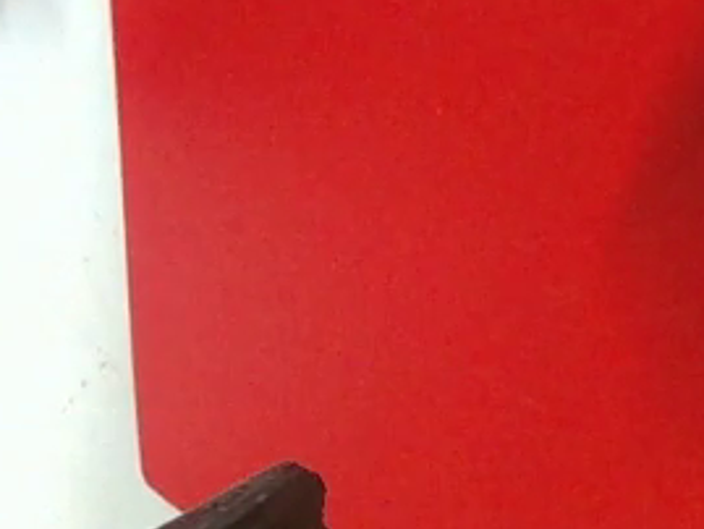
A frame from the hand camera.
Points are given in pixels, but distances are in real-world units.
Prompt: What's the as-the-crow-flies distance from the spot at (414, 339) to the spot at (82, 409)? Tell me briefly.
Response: About 21.3 cm apart.

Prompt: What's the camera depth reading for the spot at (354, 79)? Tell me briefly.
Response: 27.1 cm from the camera.

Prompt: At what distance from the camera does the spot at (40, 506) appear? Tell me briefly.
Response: About 48.8 cm from the camera.

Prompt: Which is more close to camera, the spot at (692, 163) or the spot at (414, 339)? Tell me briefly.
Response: Pretty sure it's the spot at (692, 163).

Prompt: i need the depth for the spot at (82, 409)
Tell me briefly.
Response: That's 44.4 cm.

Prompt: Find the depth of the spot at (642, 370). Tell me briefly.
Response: Close to 20.7 cm.

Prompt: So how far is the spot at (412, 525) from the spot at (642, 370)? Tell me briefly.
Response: My estimate is 9.2 cm.

